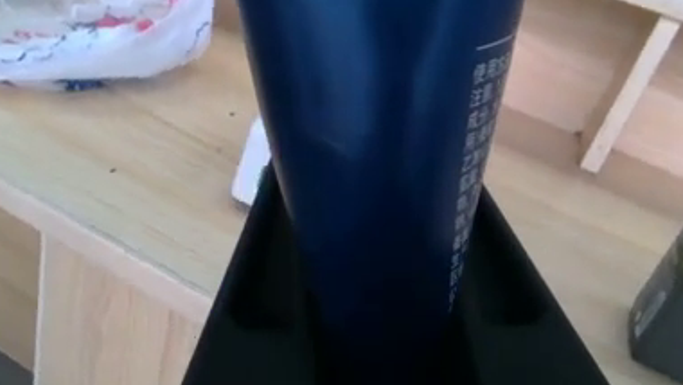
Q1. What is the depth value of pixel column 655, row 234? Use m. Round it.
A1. 0.49 metres.

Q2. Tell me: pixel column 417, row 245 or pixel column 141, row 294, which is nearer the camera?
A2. Pixel column 417, row 245.

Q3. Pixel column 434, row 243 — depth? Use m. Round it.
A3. 0.07 metres.

